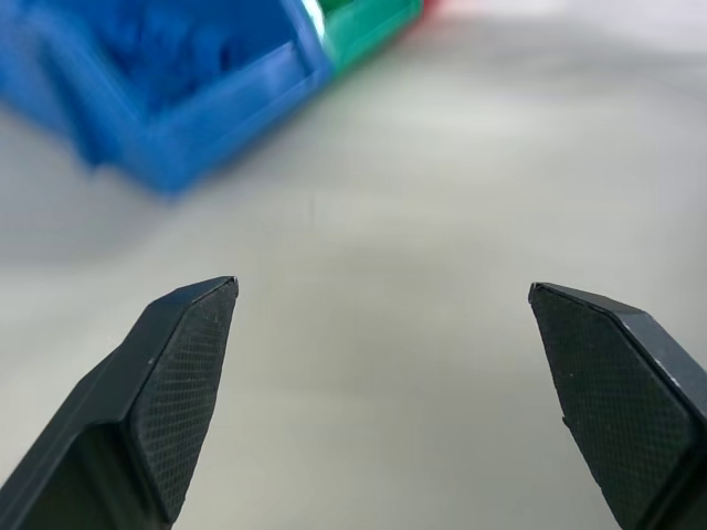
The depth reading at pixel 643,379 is 0.06m.
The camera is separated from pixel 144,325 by 0.07m.
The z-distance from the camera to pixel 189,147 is 0.18m.
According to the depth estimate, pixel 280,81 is 0.21m from the camera.
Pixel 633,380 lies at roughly 0.07m from the camera.
